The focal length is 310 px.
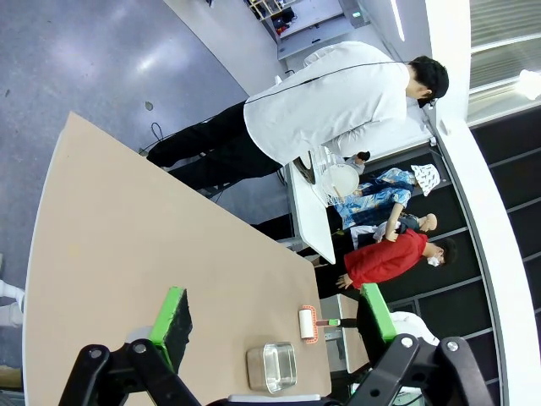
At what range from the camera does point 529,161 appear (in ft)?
11.184

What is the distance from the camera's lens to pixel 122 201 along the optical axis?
48.8 cm

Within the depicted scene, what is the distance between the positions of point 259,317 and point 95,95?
4.561 feet

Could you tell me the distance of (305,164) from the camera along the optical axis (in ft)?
5.593

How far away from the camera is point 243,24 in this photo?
12.933 ft

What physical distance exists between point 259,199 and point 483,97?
371.8cm

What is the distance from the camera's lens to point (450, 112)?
12.391 ft

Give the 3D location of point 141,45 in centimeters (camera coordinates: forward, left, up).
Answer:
(182.6, 90.2, 114.4)

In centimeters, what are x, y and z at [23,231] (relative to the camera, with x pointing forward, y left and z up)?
(88.2, 91.9, -8.8)

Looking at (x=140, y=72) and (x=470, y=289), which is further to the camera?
(x=470, y=289)

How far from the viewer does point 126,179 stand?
51.2 cm

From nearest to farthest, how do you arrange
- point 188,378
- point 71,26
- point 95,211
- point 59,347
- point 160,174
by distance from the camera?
point 59,347, point 95,211, point 188,378, point 160,174, point 71,26

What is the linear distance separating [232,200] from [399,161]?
3172 millimetres

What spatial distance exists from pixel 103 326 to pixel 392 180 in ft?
6.577

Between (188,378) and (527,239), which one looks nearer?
(188,378)

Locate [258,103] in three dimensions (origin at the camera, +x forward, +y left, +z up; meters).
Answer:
(1.166, 0.045, 0.411)

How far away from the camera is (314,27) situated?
469.2cm

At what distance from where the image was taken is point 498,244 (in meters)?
3.387

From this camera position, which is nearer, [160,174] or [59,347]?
[59,347]

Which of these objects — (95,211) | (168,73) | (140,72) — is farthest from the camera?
(168,73)

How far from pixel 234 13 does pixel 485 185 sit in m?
4.391

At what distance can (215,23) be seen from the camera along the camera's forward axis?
303.0 centimetres

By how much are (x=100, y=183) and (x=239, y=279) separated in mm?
433
